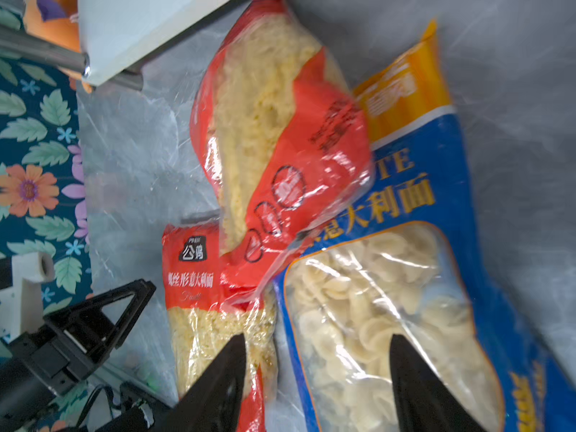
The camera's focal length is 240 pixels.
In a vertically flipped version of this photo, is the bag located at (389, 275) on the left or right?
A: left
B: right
B
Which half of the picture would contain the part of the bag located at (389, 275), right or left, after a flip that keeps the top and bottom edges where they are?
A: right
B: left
B
